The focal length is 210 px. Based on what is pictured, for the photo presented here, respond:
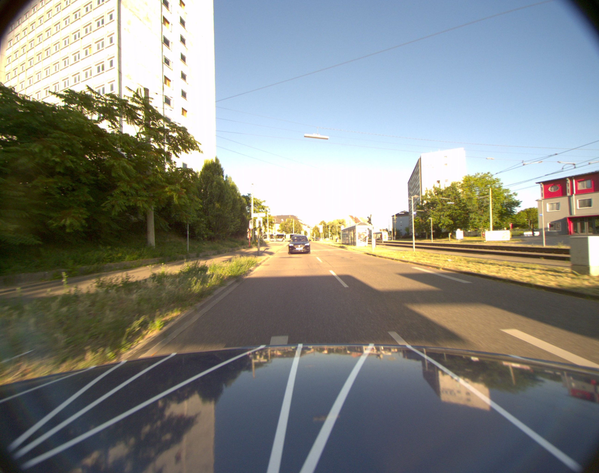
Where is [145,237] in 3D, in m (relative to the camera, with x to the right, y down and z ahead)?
(-10.21, -0.11, 13.80)

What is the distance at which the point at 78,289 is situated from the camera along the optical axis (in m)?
6.18

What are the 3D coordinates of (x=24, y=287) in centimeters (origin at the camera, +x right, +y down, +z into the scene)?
(-814, 143, 620)

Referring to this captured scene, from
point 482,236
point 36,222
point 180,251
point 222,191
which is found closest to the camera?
point 36,222

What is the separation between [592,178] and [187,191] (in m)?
69.8

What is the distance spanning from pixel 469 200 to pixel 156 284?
6451 centimetres

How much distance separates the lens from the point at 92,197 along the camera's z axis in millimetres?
9032

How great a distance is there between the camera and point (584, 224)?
1638 inches

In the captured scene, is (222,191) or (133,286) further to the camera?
(222,191)

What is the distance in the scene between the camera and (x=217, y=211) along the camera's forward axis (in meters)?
20.7

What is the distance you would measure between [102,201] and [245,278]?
7447mm

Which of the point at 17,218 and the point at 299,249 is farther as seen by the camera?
the point at 299,249

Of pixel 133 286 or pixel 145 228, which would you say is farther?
pixel 145 228

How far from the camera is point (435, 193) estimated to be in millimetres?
64856

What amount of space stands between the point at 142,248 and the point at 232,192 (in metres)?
13.6

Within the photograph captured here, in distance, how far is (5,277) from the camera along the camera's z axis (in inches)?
237

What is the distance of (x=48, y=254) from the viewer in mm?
7408

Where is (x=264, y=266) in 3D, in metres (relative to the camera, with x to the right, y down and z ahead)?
(-2.05, 1.58, 11.92)

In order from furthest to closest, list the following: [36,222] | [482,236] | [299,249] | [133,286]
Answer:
[482,236] → [299,249] → [36,222] → [133,286]

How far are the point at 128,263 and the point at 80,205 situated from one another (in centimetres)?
281

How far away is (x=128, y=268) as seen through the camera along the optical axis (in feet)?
30.0

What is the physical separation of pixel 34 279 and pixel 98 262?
172cm

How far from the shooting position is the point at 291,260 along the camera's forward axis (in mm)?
14592
